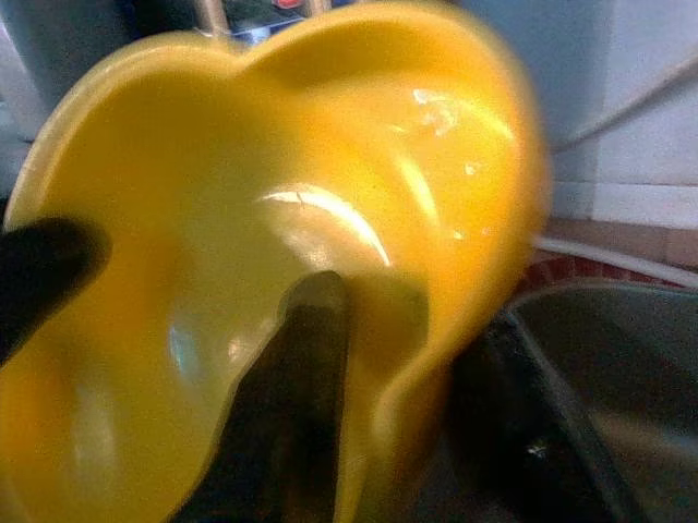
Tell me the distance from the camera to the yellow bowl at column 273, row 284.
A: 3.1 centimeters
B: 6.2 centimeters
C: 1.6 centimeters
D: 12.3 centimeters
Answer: D
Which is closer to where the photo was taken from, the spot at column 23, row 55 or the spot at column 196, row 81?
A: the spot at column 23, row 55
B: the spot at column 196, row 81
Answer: B
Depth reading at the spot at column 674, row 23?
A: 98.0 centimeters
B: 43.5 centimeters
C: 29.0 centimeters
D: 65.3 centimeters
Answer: C
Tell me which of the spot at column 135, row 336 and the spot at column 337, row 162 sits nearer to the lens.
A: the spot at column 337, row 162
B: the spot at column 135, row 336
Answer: A
